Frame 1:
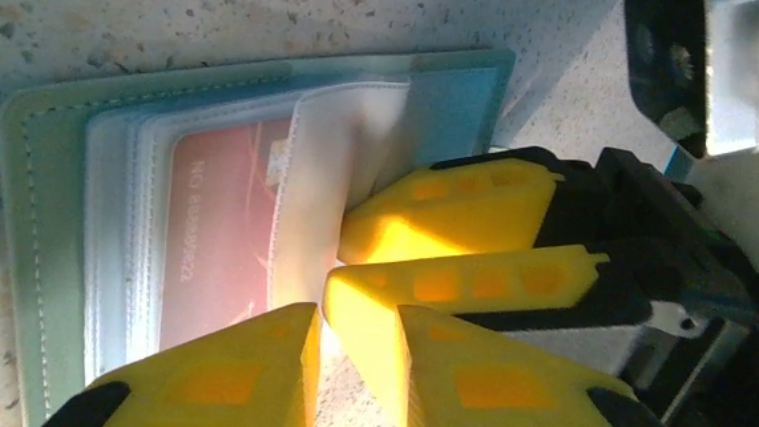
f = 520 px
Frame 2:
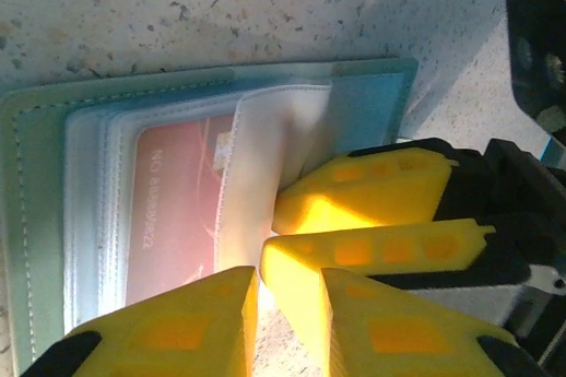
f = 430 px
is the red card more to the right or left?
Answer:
Left
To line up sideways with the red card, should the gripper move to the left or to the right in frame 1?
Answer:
Left
